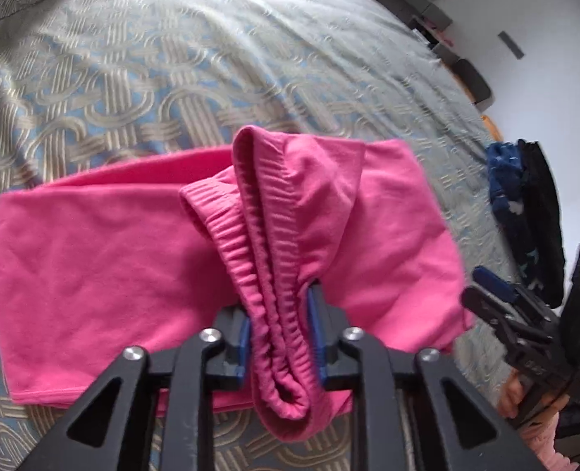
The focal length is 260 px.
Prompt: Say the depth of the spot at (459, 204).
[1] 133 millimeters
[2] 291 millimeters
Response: 2

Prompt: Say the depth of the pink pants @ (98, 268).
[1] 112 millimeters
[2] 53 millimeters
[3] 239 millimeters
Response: 1

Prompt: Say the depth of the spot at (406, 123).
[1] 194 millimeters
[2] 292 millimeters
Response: 2

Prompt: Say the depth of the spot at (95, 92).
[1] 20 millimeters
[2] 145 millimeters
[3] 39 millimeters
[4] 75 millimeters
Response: 2

